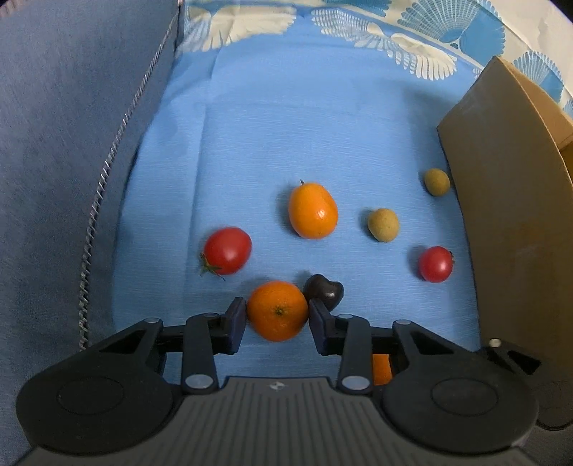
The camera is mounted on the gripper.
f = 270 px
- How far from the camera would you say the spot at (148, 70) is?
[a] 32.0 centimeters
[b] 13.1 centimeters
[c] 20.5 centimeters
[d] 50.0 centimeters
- [c]
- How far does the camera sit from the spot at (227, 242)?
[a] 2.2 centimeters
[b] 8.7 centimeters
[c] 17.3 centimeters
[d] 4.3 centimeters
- [c]
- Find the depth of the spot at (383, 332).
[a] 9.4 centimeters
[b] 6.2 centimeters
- [a]
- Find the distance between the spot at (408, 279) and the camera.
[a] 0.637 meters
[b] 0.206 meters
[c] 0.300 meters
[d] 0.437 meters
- [b]
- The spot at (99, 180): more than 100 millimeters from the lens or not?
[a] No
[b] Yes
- [b]
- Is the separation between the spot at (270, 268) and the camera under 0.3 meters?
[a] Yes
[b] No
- [a]
